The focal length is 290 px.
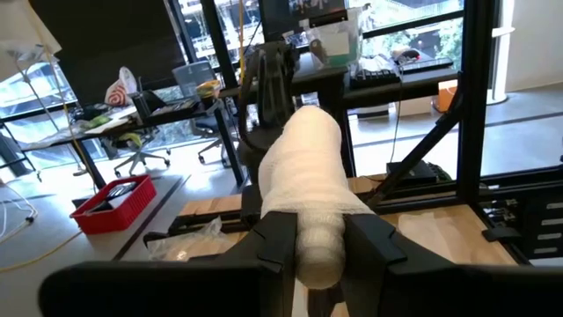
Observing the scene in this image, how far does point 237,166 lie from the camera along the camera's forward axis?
2.43m

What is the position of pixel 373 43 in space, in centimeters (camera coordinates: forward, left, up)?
(291.6, -92.0, 121.4)

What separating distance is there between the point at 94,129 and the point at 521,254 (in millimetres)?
2526

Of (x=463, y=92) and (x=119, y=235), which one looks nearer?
(x=463, y=92)

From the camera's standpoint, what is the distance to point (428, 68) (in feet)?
3.01

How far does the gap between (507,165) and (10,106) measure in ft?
16.27

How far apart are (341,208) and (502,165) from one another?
225.2cm

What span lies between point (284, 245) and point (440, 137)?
1.951ft

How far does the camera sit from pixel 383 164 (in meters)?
2.24

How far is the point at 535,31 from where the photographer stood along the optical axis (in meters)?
2.55

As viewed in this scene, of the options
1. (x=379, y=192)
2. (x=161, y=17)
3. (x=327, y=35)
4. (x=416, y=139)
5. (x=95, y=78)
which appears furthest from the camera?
(x=95, y=78)

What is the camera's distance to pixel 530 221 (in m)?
0.62

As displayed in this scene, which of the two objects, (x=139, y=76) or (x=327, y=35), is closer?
(x=327, y=35)

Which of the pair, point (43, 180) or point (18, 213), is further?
point (43, 180)

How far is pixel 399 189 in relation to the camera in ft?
2.30

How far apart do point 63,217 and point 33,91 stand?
1.58 metres

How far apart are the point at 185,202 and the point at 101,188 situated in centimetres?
81.7

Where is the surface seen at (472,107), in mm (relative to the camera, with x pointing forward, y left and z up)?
(535, -358, 102)

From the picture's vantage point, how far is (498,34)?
8.567 ft

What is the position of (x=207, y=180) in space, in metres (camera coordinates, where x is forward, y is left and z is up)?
(2.670, 0.722, -0.183)

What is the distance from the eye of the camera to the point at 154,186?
9.351ft

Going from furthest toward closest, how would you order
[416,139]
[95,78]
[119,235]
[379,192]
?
[95,78]
[416,139]
[119,235]
[379,192]

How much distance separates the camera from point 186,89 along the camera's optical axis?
2.95 metres
